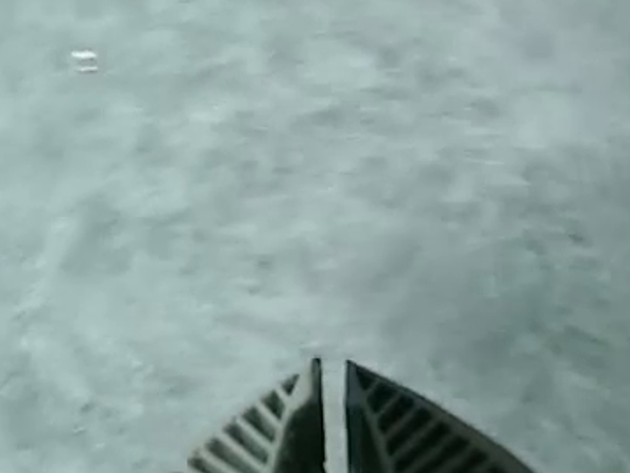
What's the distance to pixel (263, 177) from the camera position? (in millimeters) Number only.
172
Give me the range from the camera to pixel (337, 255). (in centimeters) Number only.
16.8
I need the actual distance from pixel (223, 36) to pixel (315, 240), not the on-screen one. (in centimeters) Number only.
4.9
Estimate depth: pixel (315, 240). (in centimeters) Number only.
16.9
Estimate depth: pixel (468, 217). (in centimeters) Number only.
16.4
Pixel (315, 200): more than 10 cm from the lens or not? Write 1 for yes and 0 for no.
1
